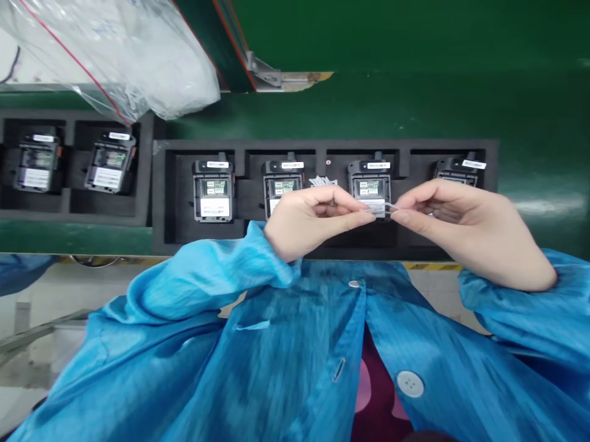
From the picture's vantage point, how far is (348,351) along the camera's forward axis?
0.544 ft

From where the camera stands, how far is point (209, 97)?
10.87 inches

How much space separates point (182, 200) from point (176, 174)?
0.055m

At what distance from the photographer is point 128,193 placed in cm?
32.2

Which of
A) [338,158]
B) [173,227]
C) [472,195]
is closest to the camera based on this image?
[472,195]

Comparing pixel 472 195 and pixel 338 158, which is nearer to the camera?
pixel 472 195

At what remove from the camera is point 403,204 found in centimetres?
15.7

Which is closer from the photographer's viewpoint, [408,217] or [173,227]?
[408,217]

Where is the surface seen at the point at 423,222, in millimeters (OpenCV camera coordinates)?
(102, 1, 145)

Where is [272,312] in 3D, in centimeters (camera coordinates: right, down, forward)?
(-2.5, 14.2, 22.7)

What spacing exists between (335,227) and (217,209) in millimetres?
202

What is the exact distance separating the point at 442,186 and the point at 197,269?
0.235 metres

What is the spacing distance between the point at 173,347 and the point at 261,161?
0.989 ft

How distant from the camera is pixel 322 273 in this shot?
31.3 cm

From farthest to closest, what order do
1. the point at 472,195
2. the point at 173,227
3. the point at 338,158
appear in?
the point at 173,227 → the point at 338,158 → the point at 472,195

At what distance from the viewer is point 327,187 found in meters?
0.175

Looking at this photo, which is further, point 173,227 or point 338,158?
point 173,227

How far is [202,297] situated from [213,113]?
0.373 meters

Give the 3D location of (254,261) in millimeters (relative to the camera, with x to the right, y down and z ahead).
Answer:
(-33, 46, 166)

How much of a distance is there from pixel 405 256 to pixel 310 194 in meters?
0.227

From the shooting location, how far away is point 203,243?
0.682ft

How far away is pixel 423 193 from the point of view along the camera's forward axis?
0.494 feet

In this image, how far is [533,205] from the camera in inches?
10.59
